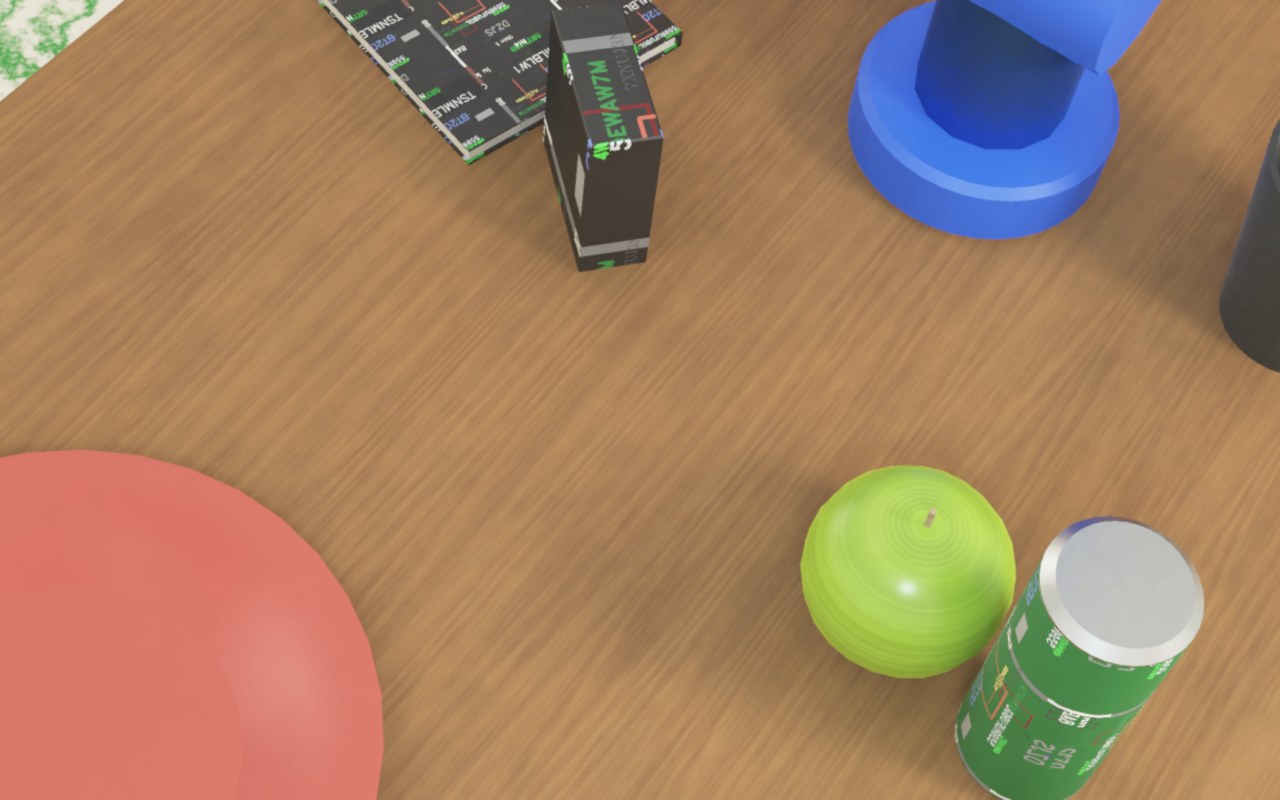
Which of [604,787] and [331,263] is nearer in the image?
[604,787]

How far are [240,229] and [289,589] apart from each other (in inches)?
7.04

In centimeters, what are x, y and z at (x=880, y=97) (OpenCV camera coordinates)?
(10.4, -13.1, 85.9)

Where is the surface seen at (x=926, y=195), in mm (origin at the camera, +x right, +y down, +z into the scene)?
(122, -87, 850)

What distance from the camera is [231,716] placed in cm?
71.9

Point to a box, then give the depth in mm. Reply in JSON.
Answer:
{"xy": [601, 136], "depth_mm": 772}

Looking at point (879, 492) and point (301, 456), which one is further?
point (301, 456)

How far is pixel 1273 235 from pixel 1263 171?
0.03 meters

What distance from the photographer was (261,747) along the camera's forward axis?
0.71 m

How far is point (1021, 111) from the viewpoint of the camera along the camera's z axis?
0.83 m

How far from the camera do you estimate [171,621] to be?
73.7cm

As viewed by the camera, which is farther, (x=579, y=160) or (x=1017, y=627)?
(x=579, y=160)

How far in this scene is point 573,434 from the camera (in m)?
0.80

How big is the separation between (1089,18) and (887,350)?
0.537 ft

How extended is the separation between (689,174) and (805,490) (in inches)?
6.42

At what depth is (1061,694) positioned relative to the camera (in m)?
0.65

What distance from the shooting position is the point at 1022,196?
33.08 inches

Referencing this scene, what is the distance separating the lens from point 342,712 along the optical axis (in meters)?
0.71
